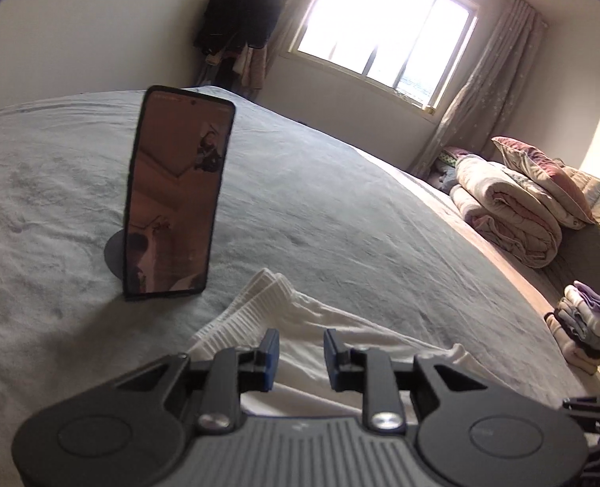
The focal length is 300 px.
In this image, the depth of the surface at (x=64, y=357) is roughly fourteen centimetres.
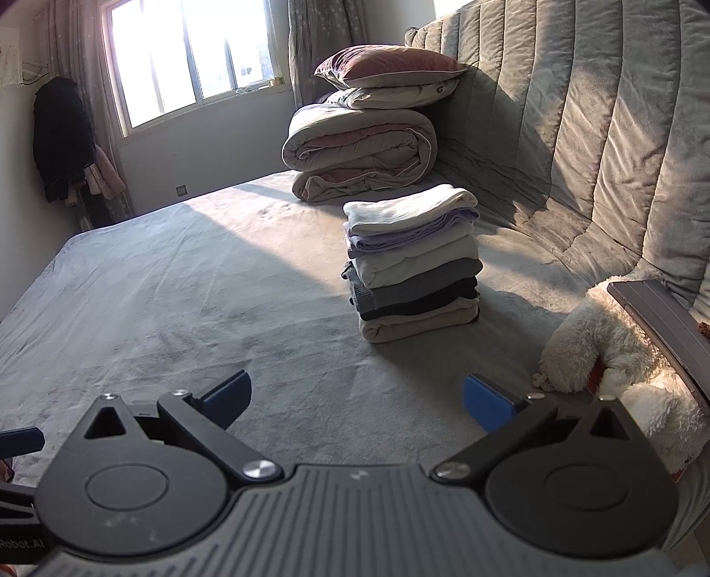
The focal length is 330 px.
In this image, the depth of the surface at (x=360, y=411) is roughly forty-two centimetres.
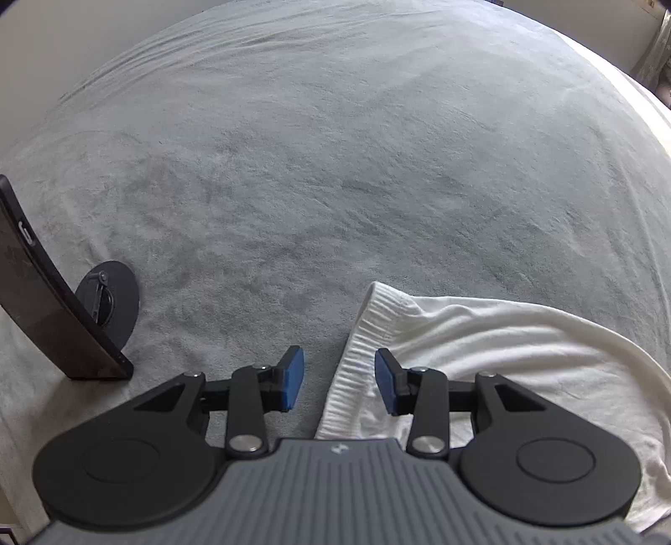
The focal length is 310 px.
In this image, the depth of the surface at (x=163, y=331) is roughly twenty centimetres.
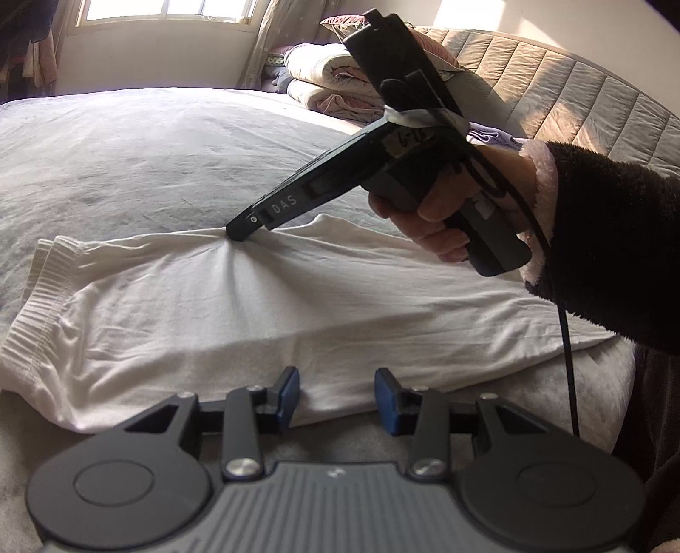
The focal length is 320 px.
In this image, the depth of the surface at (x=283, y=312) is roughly twenty centimetres.
